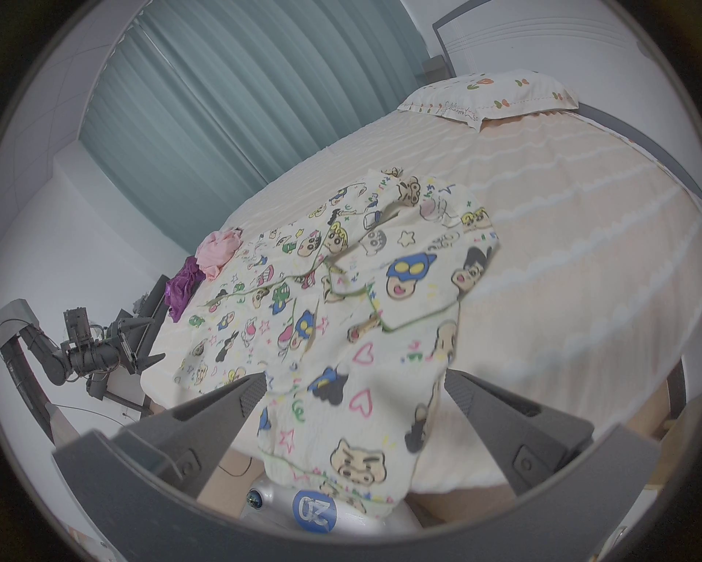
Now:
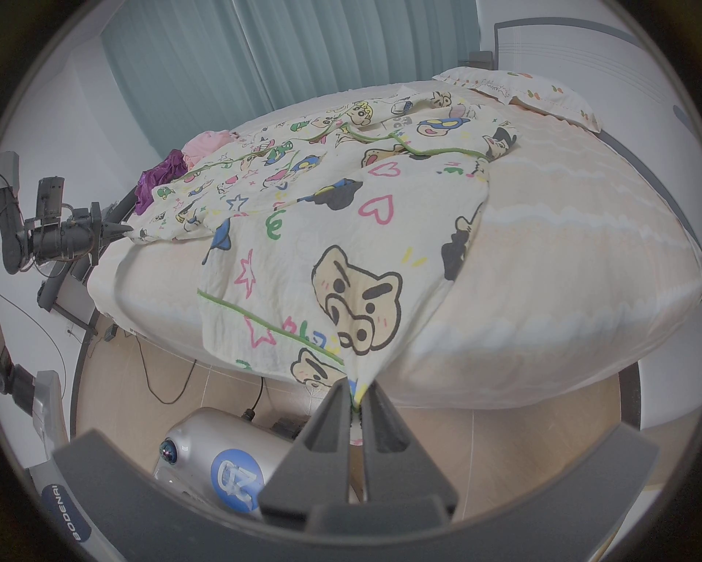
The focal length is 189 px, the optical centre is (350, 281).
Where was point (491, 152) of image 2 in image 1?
[462, 290]
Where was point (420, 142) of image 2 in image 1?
[390, 311]
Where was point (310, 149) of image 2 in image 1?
[304, 298]
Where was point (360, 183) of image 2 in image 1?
[346, 377]
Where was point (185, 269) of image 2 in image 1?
[246, 425]
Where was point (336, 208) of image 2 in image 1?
[335, 404]
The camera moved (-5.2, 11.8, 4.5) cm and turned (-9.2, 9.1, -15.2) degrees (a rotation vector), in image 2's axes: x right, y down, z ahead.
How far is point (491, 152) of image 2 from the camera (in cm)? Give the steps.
Match in image 1: (462, 290)
Lens distortion: too large to triangulate
Depth by eye: about 12.2 cm
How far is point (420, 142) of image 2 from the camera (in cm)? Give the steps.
Match in image 1: (390, 311)
Lens distortion: too large to triangulate
Depth by eye: about 12.8 cm
